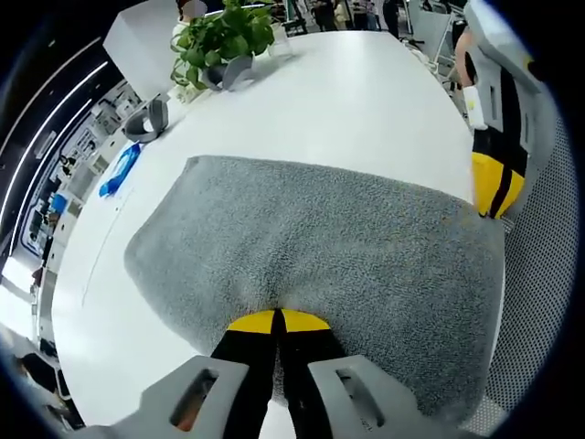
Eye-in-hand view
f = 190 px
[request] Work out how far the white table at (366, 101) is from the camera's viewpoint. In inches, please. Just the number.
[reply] 8.7
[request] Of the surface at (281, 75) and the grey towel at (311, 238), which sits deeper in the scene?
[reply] surface at (281, 75)
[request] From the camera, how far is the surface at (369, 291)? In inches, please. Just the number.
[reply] 4.0
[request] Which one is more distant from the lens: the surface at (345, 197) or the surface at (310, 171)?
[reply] surface at (310, 171)
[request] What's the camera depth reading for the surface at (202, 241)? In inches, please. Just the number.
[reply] 6.0
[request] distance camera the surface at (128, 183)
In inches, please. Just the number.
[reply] 13.4
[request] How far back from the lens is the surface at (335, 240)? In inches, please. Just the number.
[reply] 4.8
